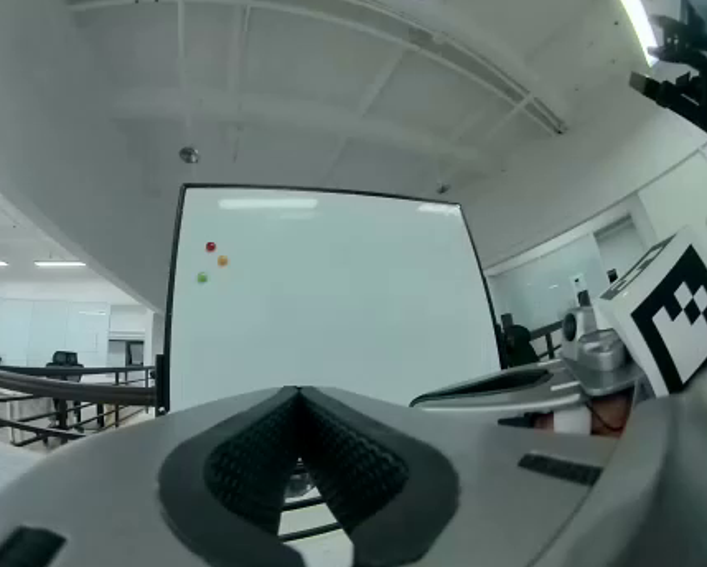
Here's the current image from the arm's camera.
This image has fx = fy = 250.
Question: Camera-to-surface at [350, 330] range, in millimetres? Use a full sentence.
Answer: Relative to the camera, the surface at [350, 330] sits at a depth of 760 millimetres.

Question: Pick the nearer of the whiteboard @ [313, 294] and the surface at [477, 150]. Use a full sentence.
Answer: In the comparison between the whiteboard @ [313, 294] and the surface at [477, 150], the closer to the camera is the whiteboard @ [313, 294].

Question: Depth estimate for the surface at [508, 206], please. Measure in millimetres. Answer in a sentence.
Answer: The camera's distance to the surface at [508, 206] comes out to 3889 millimetres.

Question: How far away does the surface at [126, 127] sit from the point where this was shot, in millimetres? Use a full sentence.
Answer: The surface at [126, 127] lies at roughly 1651 millimetres from the camera.

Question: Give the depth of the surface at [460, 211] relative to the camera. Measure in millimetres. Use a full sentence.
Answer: The range from the camera to the surface at [460, 211] is 1139 millimetres.

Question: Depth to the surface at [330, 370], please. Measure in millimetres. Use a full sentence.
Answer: The surface at [330, 370] appears at a camera distance of 703 millimetres.

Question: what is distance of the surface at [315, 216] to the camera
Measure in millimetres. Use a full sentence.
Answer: From the lens, the surface at [315, 216] is about 828 millimetres away.

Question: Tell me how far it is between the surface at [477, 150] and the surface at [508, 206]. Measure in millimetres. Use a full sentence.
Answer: Going straight from the surface at [477, 150] to the surface at [508, 206] covers 1131 millimetres.

